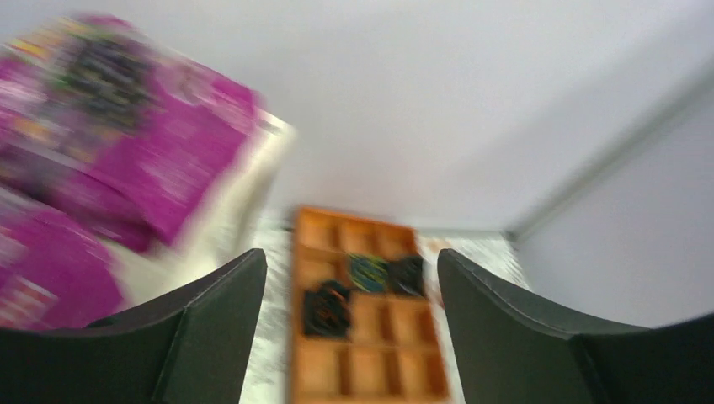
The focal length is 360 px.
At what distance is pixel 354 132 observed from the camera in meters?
0.59

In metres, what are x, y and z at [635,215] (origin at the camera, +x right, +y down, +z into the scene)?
(0.586, 0.019, 0.758)

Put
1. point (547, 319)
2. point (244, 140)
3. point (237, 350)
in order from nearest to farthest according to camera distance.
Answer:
1. point (547, 319)
2. point (237, 350)
3. point (244, 140)

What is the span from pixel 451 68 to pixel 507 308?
0.51m

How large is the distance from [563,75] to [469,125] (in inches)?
6.50

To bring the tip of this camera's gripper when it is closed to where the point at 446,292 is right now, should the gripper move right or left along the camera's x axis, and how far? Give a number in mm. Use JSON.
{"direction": "right", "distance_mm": 36}

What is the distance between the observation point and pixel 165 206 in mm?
221

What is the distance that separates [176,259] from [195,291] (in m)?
0.17

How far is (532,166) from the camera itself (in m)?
0.78

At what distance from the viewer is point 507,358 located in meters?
0.08

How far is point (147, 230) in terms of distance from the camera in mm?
227

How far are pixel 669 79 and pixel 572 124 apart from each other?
0.574ft

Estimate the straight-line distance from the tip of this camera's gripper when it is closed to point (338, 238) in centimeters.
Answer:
57.2

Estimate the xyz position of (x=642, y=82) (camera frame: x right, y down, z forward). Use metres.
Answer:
(0.507, -0.221, 0.638)

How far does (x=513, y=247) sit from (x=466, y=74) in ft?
2.03

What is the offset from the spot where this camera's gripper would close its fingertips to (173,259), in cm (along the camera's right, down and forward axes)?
(-12.1, 1.7, 9.1)

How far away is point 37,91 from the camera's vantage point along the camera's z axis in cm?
21.7

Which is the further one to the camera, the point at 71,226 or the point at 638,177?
the point at 638,177

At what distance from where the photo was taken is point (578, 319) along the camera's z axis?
0.07 m

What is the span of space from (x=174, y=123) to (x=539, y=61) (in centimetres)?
53.6

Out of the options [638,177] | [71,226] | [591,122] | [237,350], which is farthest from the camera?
[638,177]

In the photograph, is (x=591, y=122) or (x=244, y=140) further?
(x=591, y=122)

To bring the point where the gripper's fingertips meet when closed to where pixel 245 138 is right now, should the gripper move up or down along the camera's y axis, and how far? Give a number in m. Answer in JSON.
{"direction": "up", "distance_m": 0.070}

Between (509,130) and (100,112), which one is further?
(509,130)

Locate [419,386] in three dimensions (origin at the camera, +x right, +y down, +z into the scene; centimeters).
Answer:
(10.5, 31.1, 62.0)

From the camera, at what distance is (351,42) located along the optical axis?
18.05 inches

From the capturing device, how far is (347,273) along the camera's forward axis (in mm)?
648
